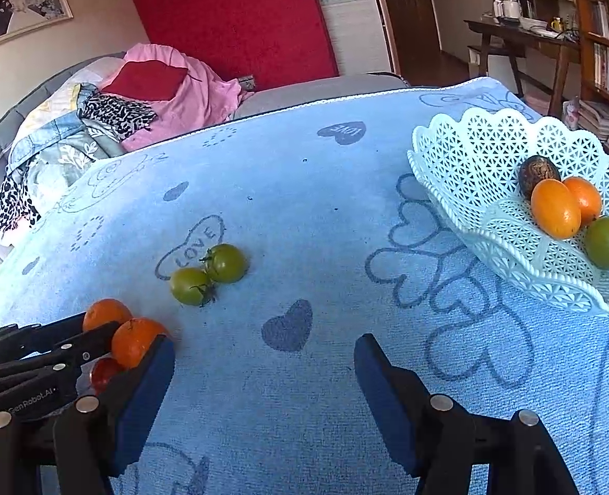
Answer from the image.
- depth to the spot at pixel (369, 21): 2.58 meters
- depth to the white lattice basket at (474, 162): 0.23 meters
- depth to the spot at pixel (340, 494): 0.11 meters
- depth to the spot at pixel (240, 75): 2.74 meters
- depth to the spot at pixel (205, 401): 0.16 meters
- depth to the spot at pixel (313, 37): 2.47 meters
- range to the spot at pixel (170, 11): 2.37 meters
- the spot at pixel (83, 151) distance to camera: 0.89 meters
